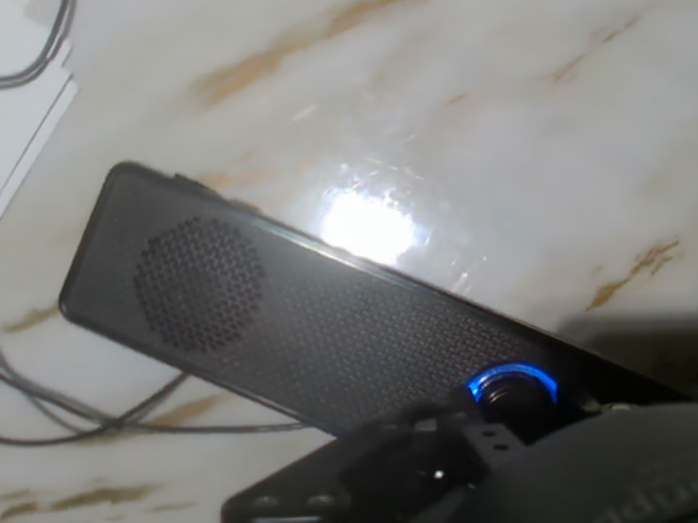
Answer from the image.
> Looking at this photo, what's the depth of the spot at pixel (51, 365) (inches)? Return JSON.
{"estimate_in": 12}
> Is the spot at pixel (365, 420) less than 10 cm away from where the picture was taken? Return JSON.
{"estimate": false}
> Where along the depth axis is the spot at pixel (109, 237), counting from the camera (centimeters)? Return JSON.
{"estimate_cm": 23}
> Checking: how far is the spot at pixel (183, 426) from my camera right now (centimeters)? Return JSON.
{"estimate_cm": 29}
